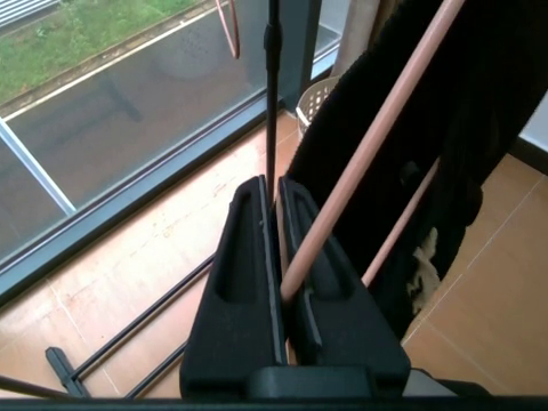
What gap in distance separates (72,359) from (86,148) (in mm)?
660

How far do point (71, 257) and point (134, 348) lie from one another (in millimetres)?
415

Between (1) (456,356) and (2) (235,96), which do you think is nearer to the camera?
(1) (456,356)

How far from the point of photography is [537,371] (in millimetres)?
1118

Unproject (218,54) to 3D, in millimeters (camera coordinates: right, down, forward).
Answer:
(-208, -557, 1348)

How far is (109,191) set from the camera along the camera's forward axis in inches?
52.80

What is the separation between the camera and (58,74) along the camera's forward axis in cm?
96.2

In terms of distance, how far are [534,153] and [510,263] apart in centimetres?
48.1

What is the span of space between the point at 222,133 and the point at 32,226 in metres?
0.78

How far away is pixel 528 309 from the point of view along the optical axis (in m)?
1.21

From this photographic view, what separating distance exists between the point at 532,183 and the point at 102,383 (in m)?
1.65

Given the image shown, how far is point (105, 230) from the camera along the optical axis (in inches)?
51.15

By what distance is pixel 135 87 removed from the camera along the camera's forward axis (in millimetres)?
1175

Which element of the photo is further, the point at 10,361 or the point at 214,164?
the point at 214,164

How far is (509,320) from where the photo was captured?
1185 mm

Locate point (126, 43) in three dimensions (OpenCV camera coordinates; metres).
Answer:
(-0.440, -0.480, 1.061)

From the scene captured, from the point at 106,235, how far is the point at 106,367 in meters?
0.46

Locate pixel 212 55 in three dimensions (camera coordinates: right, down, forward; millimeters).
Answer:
(-226, -546, 1329)

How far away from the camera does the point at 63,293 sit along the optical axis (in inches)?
46.24

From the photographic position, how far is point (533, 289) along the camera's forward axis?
4.078 feet
